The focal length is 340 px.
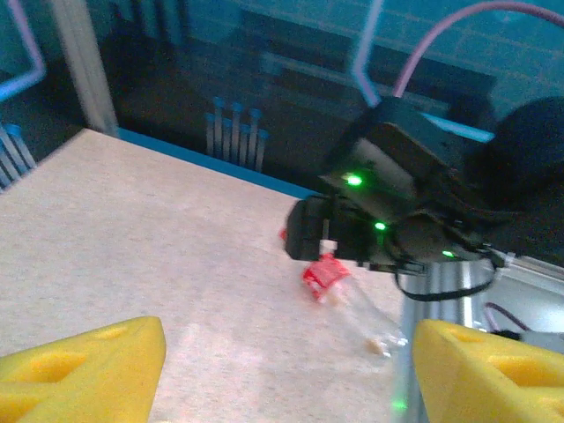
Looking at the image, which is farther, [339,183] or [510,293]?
[510,293]

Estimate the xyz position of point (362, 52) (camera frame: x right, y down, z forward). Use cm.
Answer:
(11.6, -22.8, 49.0)

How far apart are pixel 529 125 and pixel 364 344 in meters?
0.38

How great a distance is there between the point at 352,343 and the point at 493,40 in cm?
44.1

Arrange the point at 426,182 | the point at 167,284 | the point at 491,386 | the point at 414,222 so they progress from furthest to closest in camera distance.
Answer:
the point at 167,284, the point at 414,222, the point at 426,182, the point at 491,386

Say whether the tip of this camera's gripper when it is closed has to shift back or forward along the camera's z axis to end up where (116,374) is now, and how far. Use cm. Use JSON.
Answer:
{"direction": "back", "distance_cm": 2.4}

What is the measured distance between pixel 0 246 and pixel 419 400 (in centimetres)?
64.7

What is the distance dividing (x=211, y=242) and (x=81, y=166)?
311 mm

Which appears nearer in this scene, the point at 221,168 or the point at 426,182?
the point at 426,182

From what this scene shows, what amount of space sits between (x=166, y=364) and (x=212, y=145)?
429 millimetres

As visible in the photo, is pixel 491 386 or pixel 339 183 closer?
pixel 491 386

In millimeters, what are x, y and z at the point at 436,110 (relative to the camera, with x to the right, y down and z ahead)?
(232, -151, 512)

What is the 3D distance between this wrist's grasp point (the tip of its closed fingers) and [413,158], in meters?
0.15

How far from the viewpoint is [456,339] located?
2.96 inches

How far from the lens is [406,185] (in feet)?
0.71

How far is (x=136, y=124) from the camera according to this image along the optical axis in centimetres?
74.3

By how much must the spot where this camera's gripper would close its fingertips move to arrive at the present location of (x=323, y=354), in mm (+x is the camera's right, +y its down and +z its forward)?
(57, 165, 380)

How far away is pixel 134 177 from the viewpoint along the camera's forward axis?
0.65m

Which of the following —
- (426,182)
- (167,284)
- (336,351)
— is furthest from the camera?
(167,284)

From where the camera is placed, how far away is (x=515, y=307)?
0.57 m

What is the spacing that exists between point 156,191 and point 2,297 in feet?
0.90

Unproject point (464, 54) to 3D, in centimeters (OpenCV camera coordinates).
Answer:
(24.3, -20.8, 45.0)

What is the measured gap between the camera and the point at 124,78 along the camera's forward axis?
2.177 feet

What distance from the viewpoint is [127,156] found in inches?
27.11

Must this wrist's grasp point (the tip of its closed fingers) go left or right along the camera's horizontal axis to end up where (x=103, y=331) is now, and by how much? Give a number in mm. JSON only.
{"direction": "left", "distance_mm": 43}

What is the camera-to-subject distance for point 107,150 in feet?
2.28

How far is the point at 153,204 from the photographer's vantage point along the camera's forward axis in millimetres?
615
